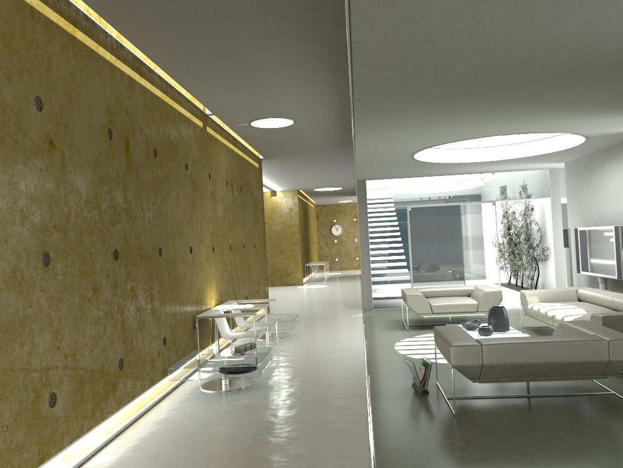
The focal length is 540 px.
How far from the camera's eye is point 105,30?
14.5ft

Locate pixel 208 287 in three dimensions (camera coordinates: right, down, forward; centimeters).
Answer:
(-136, 71, 710)

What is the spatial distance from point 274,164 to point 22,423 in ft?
31.8

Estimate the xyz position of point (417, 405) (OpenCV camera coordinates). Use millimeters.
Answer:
(920, 1492, 4700)

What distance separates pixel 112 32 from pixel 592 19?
3685 millimetres

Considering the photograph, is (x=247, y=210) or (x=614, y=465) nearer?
(x=614, y=465)

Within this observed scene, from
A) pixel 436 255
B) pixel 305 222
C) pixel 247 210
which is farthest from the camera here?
pixel 305 222

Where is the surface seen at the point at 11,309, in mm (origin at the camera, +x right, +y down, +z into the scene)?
(-1719, 431, 3095)

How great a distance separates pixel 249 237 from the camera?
9982 mm

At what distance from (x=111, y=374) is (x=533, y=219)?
33.8ft

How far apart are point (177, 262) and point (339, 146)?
17.7ft

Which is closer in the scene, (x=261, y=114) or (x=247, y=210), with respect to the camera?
(x=261, y=114)

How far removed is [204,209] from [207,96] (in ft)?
4.77

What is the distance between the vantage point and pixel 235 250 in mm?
8753

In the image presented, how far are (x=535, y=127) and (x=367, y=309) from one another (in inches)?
226

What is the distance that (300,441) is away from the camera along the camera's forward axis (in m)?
4.00

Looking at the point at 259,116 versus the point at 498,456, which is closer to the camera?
the point at 498,456

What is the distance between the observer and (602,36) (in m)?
3.51

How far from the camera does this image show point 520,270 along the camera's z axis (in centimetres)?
1233

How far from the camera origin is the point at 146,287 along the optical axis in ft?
16.6

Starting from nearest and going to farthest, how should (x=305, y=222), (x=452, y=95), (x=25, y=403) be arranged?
(x=25, y=403) → (x=452, y=95) → (x=305, y=222)

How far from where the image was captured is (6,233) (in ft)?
10.1

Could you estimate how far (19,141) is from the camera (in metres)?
3.25
